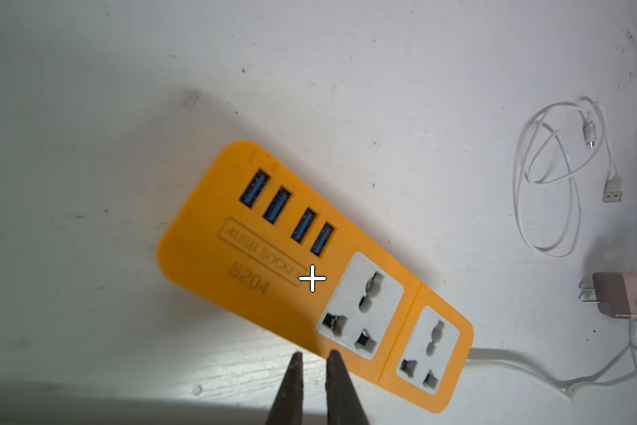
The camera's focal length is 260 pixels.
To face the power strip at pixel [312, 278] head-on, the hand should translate 3 mm left and 23 mm up.
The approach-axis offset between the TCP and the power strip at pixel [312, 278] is 18 mm.
